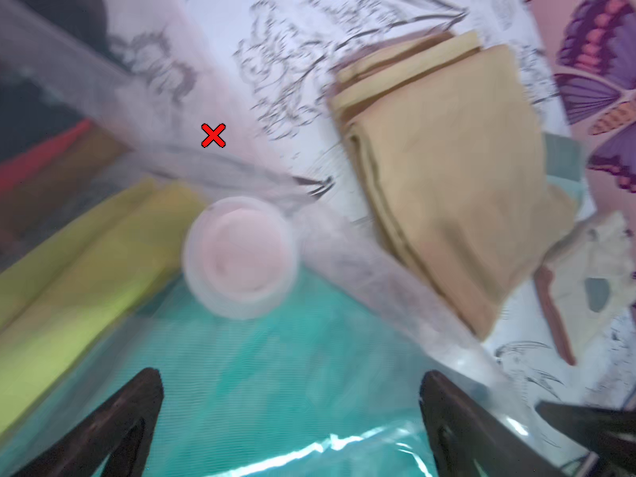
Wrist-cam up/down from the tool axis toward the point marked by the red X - Up.
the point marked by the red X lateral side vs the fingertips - Left.
